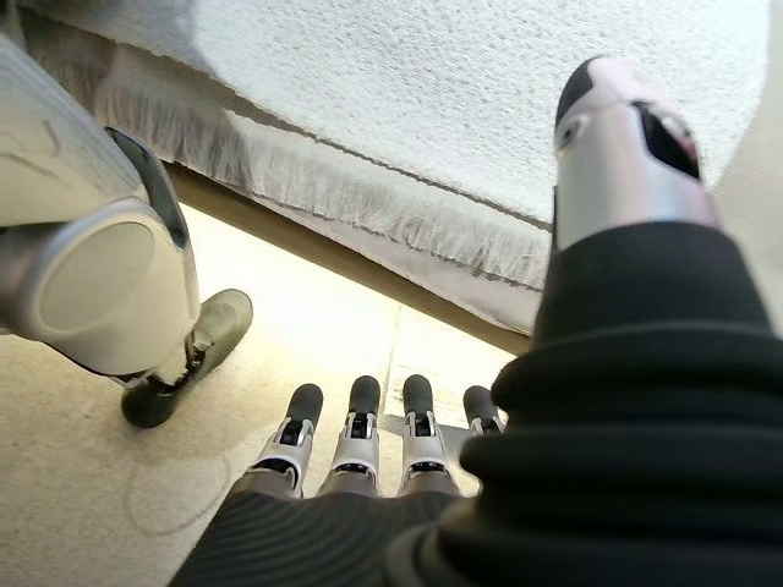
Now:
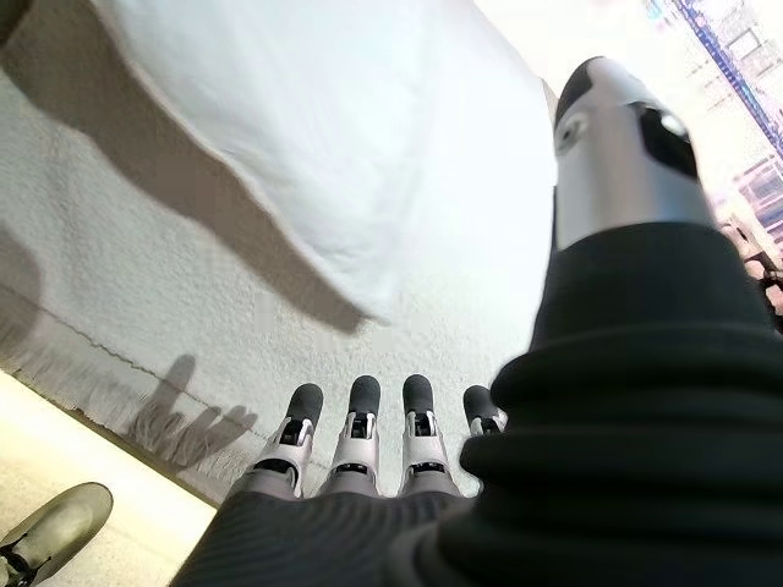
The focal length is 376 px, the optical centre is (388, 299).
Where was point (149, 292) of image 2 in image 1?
out of view
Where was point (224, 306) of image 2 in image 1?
out of view
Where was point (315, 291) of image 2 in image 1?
out of view
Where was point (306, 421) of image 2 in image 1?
on the gripper
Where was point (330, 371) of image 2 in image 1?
[424, 37]
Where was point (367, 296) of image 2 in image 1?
out of view
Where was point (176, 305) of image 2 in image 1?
out of view
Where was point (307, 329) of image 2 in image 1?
out of view
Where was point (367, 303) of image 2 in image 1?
out of view
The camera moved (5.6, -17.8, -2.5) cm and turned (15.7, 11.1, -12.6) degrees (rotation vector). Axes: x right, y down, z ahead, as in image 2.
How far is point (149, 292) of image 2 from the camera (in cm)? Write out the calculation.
Same point in image 1: out of view, so can't triangulate
Depth ≈ 30.8 cm
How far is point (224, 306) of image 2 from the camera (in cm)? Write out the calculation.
Same point in image 1: out of view, so can't triangulate
Depth ≈ 32.9 cm
